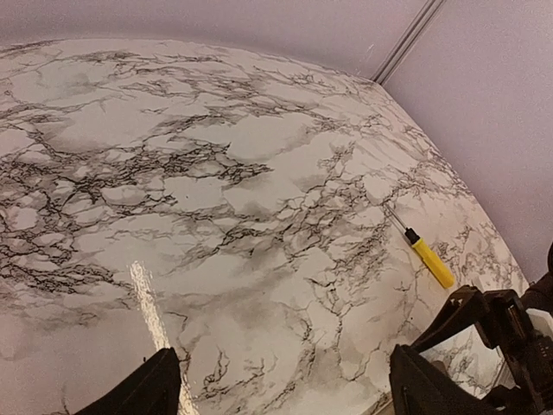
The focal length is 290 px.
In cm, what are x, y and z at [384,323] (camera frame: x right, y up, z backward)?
(10.2, -11.0, -26.7)

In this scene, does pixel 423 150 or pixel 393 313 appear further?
pixel 423 150

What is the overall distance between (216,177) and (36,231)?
0.176 m

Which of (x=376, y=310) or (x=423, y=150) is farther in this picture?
(x=423, y=150)

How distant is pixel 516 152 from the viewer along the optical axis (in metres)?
0.539

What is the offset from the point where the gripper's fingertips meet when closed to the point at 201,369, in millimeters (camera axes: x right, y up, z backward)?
(-56, -54, -83)

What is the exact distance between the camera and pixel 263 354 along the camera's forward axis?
0.202m

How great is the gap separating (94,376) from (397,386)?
17.5 cm

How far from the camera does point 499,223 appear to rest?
594mm

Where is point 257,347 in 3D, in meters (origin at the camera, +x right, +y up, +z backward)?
(-0.018, -0.100, -0.203)

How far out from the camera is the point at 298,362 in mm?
209

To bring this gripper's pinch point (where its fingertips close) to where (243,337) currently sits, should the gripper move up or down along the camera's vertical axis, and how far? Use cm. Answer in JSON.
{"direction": "down", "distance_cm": 3.9}

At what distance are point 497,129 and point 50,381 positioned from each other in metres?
0.869

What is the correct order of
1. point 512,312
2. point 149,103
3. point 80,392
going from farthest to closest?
1. point 149,103
2. point 512,312
3. point 80,392

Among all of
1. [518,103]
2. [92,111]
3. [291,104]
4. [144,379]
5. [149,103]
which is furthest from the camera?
[518,103]

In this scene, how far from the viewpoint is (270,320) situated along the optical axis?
0.221 meters

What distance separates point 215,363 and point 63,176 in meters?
0.202

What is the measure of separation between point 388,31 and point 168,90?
0.638 m

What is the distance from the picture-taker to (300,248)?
0.914 feet

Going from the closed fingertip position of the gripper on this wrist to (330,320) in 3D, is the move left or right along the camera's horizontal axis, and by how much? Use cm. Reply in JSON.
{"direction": "right", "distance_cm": 4.2}

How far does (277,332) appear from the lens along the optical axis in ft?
0.715

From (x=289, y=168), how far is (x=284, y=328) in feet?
0.626

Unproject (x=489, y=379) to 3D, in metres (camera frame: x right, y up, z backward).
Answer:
(0.281, -0.224, -0.282)

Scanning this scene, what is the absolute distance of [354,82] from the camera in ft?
2.222

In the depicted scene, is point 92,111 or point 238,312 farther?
point 92,111

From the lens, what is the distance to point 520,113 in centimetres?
51.1

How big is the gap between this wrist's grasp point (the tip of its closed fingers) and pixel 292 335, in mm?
136
